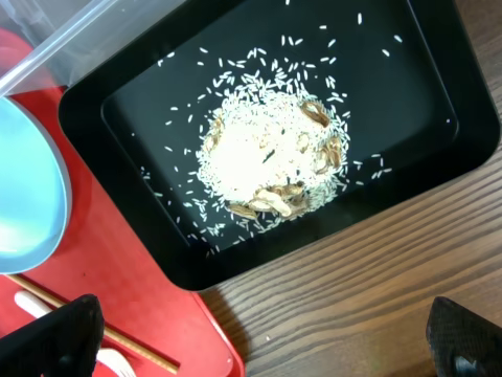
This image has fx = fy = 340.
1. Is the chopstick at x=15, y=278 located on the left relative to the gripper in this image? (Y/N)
Y
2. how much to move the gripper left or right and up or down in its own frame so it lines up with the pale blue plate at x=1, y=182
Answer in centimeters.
The gripper should go 24.7 cm to the left and 5.5 cm down.
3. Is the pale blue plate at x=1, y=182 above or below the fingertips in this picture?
The pale blue plate at x=1, y=182 appears above the fingertips in the picture.
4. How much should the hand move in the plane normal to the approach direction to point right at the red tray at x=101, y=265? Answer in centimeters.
In the tool frame, pointing the fingers straight at the red tray at x=101, y=265 calls for a shift of 16.3 cm to the left and 13.8 cm down.
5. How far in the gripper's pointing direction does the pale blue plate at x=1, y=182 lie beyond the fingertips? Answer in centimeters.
Something like 21.4 cm.
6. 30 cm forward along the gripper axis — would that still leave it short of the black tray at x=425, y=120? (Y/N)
N
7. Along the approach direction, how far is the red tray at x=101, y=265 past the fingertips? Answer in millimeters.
Still 200 mm.
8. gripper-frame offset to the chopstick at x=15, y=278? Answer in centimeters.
Using the gripper's own axes, the move from the fingertips to the chopstick at x=15, y=278 is 26.1 cm to the left, 16.0 cm down and 20.6 cm forward.
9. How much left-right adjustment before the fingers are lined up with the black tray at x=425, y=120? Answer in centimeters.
12.0 cm to the right, more or less.
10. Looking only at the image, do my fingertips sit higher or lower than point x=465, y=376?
In the image, the fingertips appear higher than point x=465, y=376.
